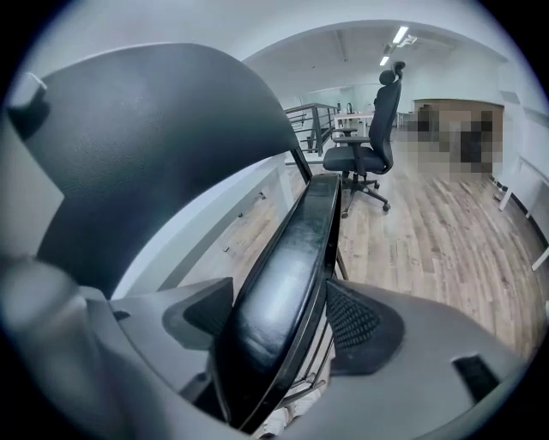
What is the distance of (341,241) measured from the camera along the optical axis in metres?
0.90

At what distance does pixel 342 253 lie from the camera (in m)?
0.83

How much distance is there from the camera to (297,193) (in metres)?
1.66
